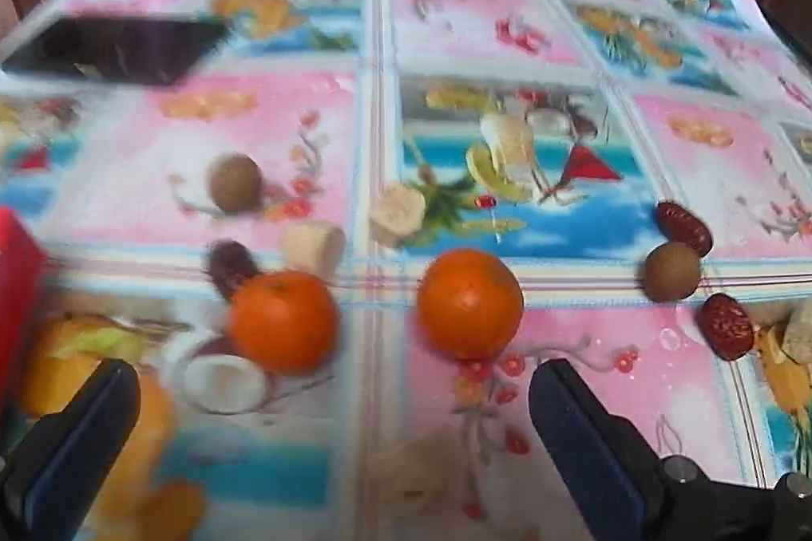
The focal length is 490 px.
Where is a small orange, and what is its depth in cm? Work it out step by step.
Location: (470, 306)
Endpoints: (450, 355), (488, 253)
Apparent size = √((488 − 450)² + (355 − 253)²) = 109 px
True size ≈ 3.2 cm
Distance = focal length × true size / apparent size = 490 × 3.2 / 109 = 14.4 cm
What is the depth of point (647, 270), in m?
0.16
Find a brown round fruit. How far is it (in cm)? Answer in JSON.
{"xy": [670, 273], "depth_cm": 15.1}
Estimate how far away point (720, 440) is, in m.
0.12
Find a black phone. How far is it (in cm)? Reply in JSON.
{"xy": [116, 49], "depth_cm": 28.3}
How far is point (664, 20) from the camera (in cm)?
34.2
